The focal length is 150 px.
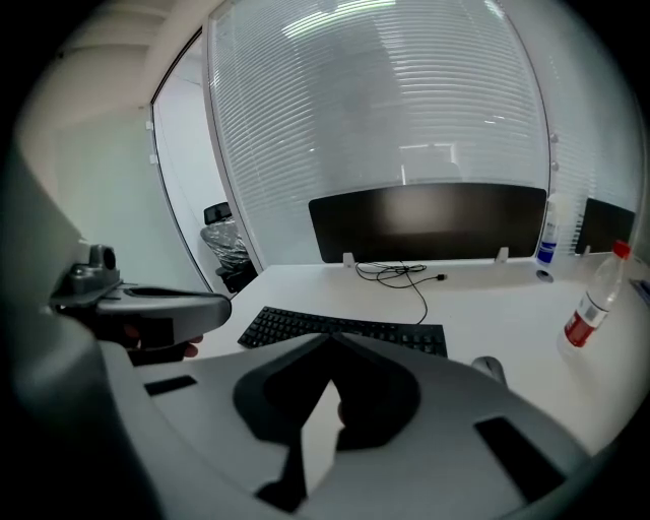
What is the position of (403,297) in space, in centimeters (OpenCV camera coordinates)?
(19.4, 9.8, 36.6)

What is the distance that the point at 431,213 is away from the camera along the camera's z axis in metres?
0.379

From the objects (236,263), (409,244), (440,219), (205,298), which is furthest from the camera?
(236,263)

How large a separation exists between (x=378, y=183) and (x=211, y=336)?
2.228 ft

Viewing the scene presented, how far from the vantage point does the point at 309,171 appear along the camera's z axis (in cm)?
47.4

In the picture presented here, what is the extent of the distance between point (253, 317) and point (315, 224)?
0.356 meters

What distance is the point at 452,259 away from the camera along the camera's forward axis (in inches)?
16.35

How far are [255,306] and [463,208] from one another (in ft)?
2.279

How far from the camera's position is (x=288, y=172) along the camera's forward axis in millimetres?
497

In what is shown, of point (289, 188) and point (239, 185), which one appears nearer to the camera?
point (289, 188)

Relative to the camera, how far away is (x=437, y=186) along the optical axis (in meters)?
0.339

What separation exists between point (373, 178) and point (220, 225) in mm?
1530

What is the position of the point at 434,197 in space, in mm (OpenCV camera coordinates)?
(290, -169, 355)

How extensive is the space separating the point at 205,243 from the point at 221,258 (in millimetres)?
316

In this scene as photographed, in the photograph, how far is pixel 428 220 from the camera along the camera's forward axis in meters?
0.391

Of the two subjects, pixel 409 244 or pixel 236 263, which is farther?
pixel 236 263

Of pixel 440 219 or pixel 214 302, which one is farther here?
pixel 440 219

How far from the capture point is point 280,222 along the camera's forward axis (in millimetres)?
610

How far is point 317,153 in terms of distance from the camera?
0.438m

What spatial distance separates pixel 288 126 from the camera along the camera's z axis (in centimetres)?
41.7

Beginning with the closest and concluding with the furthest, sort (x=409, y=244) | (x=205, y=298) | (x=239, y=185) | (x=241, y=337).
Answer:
(x=205, y=298)
(x=241, y=337)
(x=409, y=244)
(x=239, y=185)

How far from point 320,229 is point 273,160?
315mm

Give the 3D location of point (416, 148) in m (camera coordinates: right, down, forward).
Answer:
(0.248, -0.309, 0.339)
